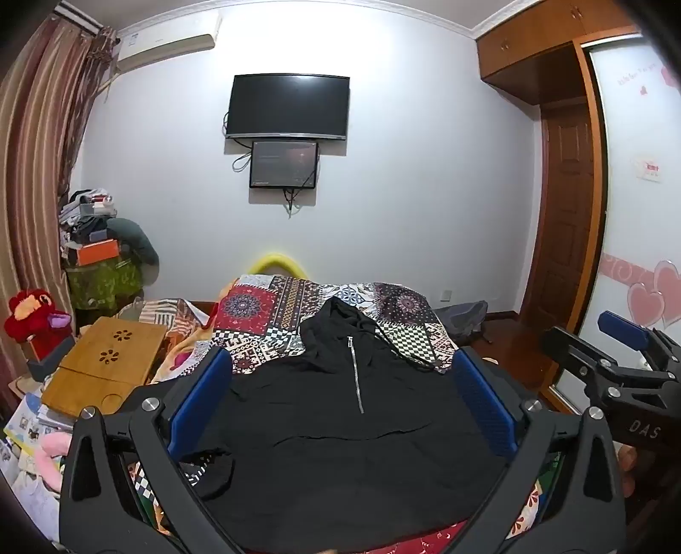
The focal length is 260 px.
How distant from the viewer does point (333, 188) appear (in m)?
1.526

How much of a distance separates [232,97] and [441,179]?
4.771 feet

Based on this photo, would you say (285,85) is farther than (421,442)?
Yes

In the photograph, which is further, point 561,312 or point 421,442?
point 561,312

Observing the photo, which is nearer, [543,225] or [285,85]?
[285,85]

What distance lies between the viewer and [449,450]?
0.322 meters

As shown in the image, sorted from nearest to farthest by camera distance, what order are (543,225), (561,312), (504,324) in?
(561,312), (543,225), (504,324)

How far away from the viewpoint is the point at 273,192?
1.480 metres

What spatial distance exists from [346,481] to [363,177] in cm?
154.4

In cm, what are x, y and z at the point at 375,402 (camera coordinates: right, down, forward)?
(6.8, 24.5, 46.8)

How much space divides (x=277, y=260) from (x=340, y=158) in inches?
29.08

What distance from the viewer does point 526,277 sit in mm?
1908

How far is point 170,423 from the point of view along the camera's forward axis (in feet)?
0.205

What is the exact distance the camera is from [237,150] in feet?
4.473

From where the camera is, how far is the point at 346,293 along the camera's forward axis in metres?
0.914

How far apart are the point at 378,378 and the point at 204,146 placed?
158.1cm

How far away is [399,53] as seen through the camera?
50.07 inches

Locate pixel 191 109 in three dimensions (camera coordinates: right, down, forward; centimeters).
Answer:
(-95.3, -106.1, 121.4)

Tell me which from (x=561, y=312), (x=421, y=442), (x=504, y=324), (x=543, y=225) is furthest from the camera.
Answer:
(x=504, y=324)

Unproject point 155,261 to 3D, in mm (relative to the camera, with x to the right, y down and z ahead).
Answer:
(-1233, -102, 1428)

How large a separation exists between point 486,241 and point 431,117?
3.316 ft

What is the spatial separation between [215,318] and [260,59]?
1578 mm

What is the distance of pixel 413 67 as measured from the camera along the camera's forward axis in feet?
4.331
